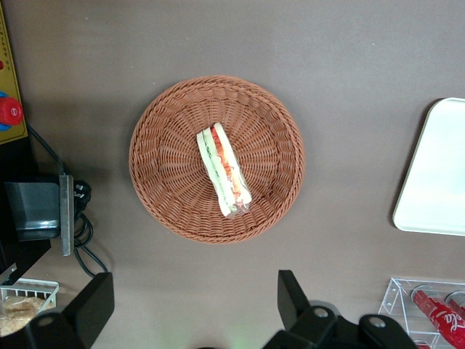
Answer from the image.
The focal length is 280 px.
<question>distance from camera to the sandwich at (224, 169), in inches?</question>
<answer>17.1 in</answer>
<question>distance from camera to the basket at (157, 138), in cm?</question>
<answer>49.4 cm</answer>
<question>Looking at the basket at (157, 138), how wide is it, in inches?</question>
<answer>11.4 in</answer>
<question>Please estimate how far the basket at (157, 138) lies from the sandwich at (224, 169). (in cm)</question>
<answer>14.5 cm</answer>
